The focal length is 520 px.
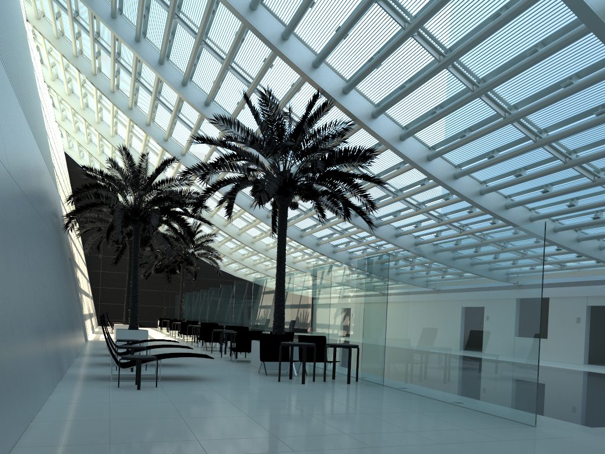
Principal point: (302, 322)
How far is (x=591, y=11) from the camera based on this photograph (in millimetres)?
7645

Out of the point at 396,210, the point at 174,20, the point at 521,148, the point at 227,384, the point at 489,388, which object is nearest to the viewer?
the point at 489,388

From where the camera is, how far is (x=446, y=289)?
27.8ft

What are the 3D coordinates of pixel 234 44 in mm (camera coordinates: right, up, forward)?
(-1799, 7397, 13699)

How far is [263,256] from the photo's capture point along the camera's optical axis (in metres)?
35.0

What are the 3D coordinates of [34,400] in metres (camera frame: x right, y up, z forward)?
(-3.15, -0.91, 6.06)

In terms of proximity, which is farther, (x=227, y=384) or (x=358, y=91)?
(x=358, y=91)

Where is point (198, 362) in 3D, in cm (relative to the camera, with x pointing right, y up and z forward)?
(-269, -103, 1339)

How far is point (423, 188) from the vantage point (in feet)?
51.0

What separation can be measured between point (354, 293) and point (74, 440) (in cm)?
776

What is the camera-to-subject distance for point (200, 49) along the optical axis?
15.7 meters

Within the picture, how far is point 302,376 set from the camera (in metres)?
9.92

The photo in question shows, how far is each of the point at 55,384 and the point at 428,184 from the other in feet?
38.2

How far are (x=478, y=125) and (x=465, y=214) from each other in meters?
4.55

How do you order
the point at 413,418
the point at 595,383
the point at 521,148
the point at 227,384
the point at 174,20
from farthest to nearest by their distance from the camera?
the point at 174,20 > the point at 595,383 > the point at 521,148 > the point at 227,384 > the point at 413,418

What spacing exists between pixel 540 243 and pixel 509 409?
2.26 m

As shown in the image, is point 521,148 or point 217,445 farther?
point 521,148

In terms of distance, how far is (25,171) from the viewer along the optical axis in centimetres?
976

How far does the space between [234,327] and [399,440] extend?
1381 cm

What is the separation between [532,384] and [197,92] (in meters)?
15.5

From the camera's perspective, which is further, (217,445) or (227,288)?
(227,288)

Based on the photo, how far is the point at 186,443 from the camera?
4.98m

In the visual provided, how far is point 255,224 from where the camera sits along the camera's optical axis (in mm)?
27009
